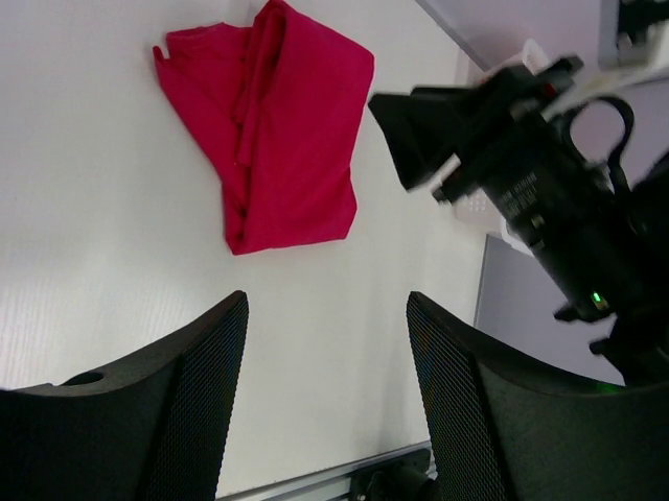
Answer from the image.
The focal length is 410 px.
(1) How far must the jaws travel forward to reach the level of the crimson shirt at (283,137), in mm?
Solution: 294 mm
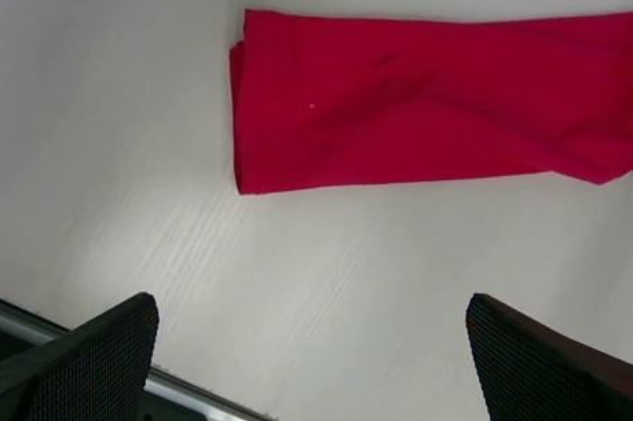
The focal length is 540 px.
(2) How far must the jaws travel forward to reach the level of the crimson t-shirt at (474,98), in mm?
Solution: 284 mm
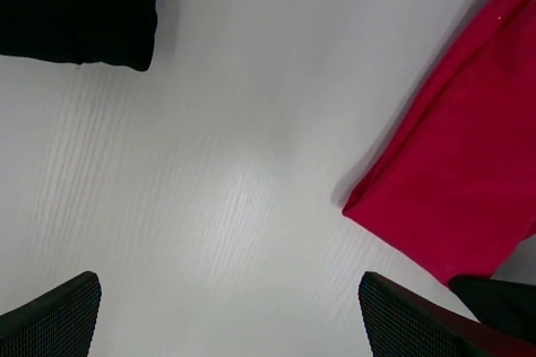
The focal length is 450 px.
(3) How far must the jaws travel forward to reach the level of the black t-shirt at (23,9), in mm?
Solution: 179 mm
